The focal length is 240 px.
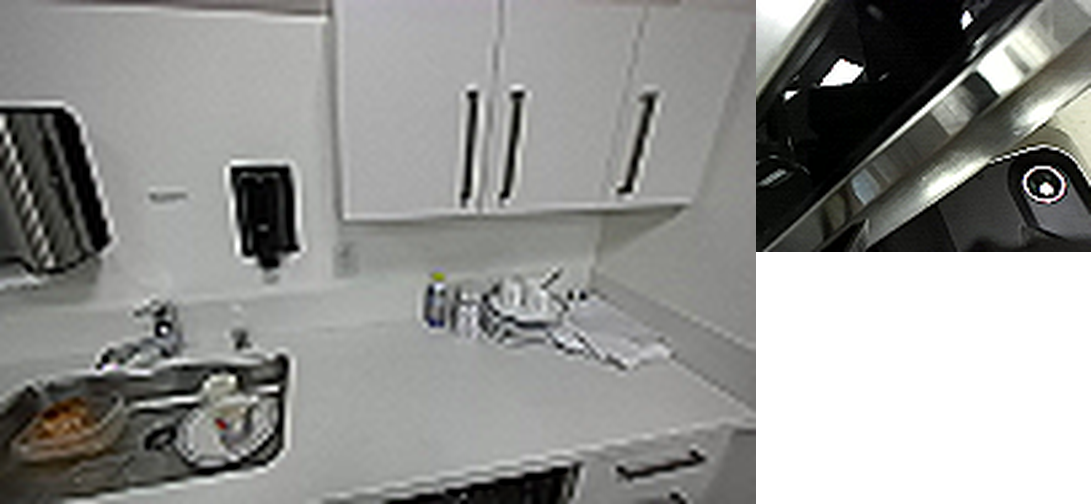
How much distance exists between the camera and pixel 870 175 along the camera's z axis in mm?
156

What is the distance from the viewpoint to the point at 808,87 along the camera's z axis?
0.14 meters

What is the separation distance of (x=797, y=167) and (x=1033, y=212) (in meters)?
0.33

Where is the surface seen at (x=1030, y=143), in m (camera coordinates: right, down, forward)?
(0.168, 0.027, 0.389)

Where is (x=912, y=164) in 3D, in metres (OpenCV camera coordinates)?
(-0.007, 0.024, 0.151)

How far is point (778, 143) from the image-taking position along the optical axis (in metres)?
0.16

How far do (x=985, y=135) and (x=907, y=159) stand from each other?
0.163ft

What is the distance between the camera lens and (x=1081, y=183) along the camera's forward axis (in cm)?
34.7

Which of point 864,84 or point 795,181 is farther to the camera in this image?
point 795,181

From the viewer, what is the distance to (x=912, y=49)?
5.15 inches

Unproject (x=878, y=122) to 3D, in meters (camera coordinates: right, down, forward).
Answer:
(-0.029, -0.003, 0.152)

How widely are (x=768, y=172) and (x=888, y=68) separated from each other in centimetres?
12.7

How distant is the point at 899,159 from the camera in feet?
0.49

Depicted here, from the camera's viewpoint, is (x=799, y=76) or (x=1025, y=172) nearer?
(x=799, y=76)

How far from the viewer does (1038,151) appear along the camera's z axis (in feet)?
1.24

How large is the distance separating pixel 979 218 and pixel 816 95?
34.6 cm

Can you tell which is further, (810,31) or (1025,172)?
(1025,172)

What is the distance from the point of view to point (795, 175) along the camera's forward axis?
0.18 metres

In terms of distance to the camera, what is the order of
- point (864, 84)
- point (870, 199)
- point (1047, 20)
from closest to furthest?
point (1047, 20)
point (864, 84)
point (870, 199)

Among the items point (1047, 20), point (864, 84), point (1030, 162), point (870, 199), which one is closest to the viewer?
point (1047, 20)

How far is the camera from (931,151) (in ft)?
0.48

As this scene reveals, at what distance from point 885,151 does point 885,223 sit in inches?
2.70

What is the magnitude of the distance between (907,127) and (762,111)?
0.298ft
